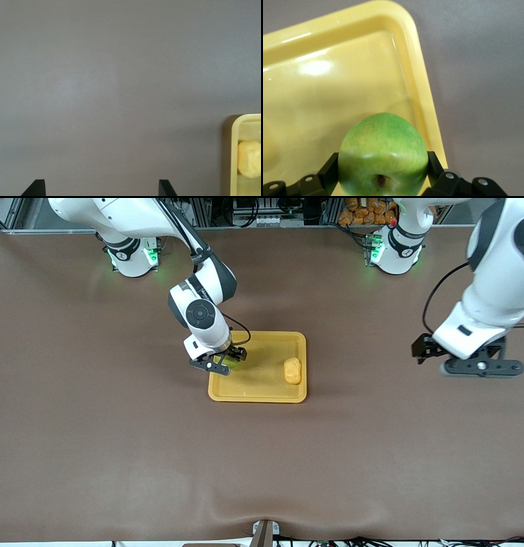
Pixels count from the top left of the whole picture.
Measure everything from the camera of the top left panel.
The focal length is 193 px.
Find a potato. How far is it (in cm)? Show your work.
Pixel: (253, 158)
Endpoints: (252, 141), (252, 178)
Apparent span = 178 - 141 = 37 px
Actual span ~ 9.0 cm
Depth = focal length * actual span / apparent span = 193 * 9.0 / 37 = 46.9 cm
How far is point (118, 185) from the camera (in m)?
0.56
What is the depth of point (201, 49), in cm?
48.2
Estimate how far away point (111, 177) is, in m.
0.56
